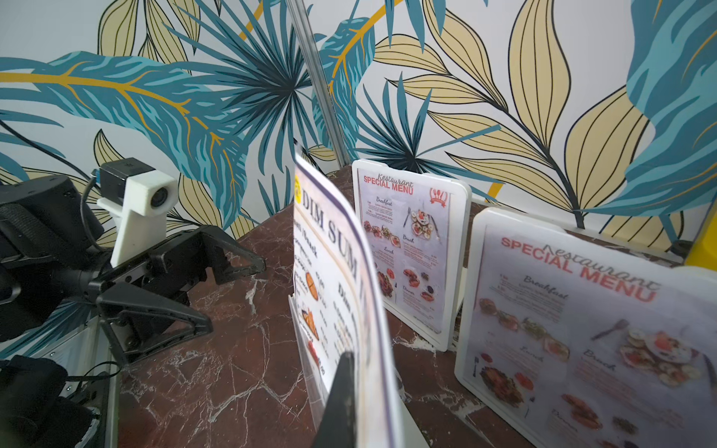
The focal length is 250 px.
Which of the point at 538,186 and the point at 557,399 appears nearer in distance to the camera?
the point at 557,399

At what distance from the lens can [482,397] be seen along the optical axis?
0.28 metres

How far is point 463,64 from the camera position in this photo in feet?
1.50

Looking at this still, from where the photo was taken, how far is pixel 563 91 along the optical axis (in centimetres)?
37.2

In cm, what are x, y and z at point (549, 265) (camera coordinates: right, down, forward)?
(14.0, 3.0, 17.9)

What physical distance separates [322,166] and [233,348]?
600 millimetres

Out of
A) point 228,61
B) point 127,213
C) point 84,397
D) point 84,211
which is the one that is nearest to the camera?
point 127,213

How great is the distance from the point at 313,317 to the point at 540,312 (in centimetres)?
18.0

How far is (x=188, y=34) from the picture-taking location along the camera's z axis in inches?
22.13

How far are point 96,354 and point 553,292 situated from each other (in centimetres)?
77.9

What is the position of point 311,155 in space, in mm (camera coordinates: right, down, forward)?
(-138, -204, 848)

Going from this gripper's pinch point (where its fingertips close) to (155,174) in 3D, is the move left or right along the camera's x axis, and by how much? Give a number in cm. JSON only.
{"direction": "left", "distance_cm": 17.2}

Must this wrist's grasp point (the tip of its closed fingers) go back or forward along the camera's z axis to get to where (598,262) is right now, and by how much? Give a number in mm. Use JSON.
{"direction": "forward", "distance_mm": 61}

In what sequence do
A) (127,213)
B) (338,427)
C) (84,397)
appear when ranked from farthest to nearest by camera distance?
(84,397) > (127,213) > (338,427)

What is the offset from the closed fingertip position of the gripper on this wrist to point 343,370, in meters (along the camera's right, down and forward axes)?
(-0.004, -0.005, -0.013)

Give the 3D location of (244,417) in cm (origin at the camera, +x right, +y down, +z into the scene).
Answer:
(-15.1, 25.5, 35.0)

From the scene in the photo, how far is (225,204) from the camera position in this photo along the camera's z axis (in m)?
0.72

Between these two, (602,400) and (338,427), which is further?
(602,400)

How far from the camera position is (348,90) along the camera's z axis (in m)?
0.72

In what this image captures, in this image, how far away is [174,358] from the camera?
1.500ft

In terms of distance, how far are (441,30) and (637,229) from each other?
17.31 inches

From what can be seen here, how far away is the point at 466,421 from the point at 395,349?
0.11 m

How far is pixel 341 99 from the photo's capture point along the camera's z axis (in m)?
0.76

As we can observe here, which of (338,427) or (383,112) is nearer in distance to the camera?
(338,427)

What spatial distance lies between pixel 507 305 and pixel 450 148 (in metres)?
0.42

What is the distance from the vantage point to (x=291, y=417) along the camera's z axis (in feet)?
1.09

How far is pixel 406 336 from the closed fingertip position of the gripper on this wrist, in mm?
306
